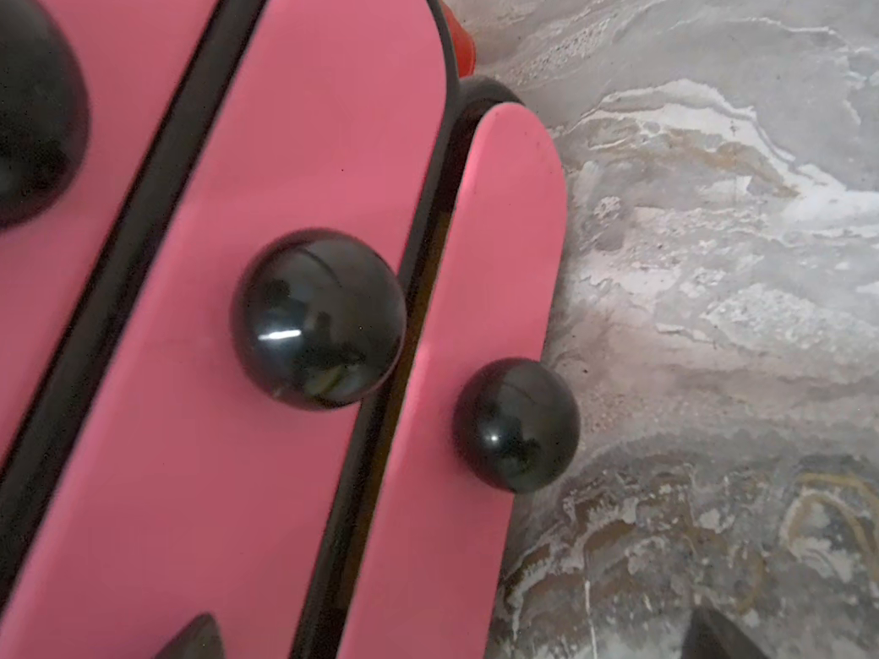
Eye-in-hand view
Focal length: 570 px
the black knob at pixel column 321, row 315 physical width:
1 inch
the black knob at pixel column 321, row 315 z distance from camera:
4 inches
